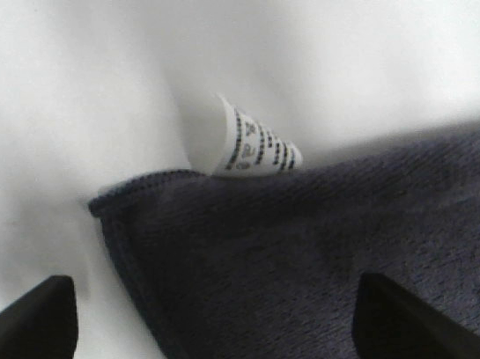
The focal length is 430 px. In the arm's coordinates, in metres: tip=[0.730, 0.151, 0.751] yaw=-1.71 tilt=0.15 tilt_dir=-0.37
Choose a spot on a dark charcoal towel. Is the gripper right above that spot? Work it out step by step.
Dark charcoal towel: pixel (240, 270)
Where the gripper would land: (212, 277)
Gap right in the picture ≈ 0.009 m
Gap up in the picture ≈ 0.002 m
Picture right, in the arm's axes = (cos(yaw), sin(yaw)) = (cos(-1.71), sin(-1.71)) = (-0.139, -0.990)
Picture up, in the arm's axes = (-sin(yaw), cos(yaw)) = (0.990, -0.139)
Move = gap right × picture right + gap up × picture up = 0.009 × (-0.139, -0.990) + 0.002 × (0.990, -0.139) = (0.001, -0.009) m
Target = tip + move = (0.730, 0.151) + (0.001, -0.009) = (0.731, 0.142) m
Length of the move = √(0.001² + (-0.009)²) = 0.009 m
Lined up (within 0.02 m)? 0.009 < 0.02, so yes
